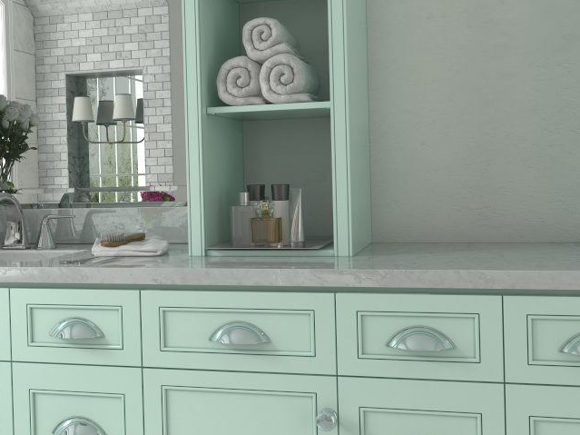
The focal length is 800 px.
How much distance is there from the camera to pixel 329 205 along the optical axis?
2.78 m

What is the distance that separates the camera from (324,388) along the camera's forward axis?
6.82ft

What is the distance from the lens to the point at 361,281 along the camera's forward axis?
2.04 metres

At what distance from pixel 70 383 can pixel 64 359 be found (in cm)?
7

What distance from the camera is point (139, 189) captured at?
2919 mm

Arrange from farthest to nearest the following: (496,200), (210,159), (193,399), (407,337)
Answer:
(496,200)
(210,159)
(193,399)
(407,337)

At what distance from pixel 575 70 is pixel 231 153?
44.7 inches

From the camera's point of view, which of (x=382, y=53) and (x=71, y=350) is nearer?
(x=71, y=350)

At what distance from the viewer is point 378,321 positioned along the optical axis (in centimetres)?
204

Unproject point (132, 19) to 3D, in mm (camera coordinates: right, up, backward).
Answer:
(-580, 726, -2900)

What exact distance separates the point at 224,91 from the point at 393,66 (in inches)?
24.6

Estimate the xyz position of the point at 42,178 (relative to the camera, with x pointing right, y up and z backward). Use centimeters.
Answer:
(-95, 15, -302)

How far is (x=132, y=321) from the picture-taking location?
2.19m

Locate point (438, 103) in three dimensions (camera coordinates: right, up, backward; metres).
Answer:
(0.49, 0.38, -2.68)

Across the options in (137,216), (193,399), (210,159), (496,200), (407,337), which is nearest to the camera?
(407,337)

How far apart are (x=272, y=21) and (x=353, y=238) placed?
2.27 ft

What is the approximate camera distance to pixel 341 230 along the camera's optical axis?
2.33 m

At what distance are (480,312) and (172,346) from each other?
81 cm

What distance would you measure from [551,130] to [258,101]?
3.12ft

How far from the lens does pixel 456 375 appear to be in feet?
6.57

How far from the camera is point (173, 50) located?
2872 mm

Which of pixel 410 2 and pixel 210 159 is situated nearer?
pixel 210 159

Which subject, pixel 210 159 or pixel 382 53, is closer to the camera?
pixel 210 159
